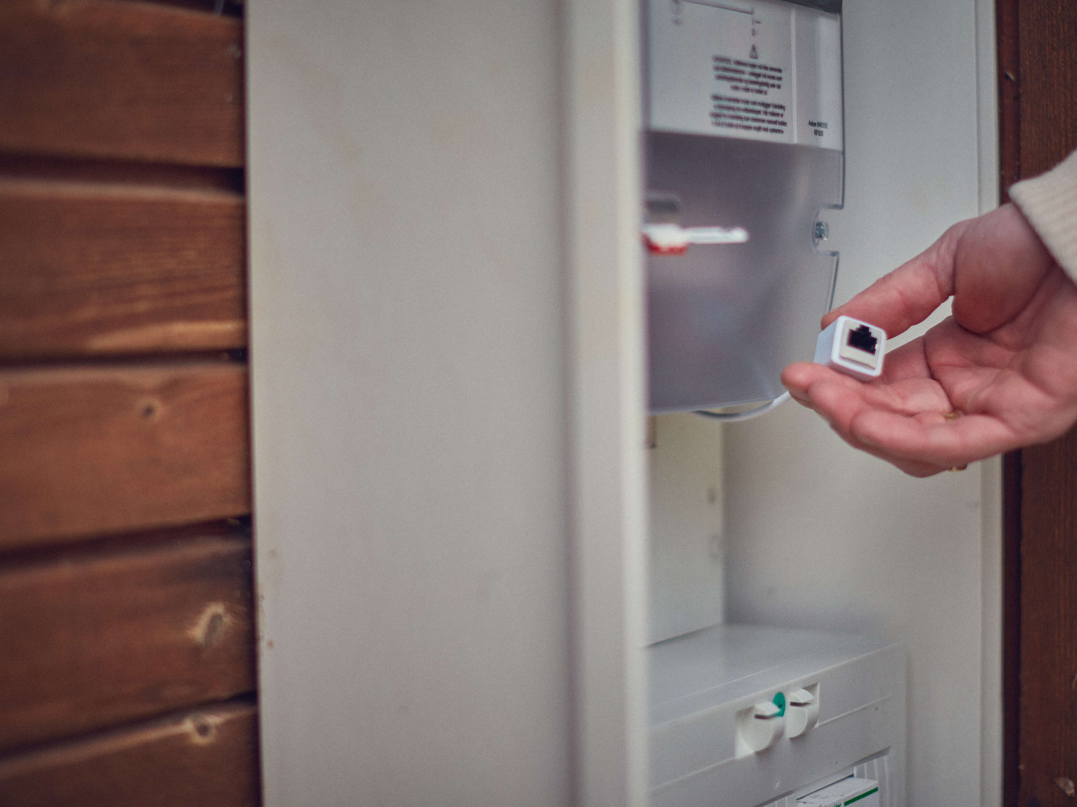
**Question:** Tell me how far into the scene the meter model label seen at (742,66) sits, measured from the camera. Measure in centimeters.
**Answer:** 56.6

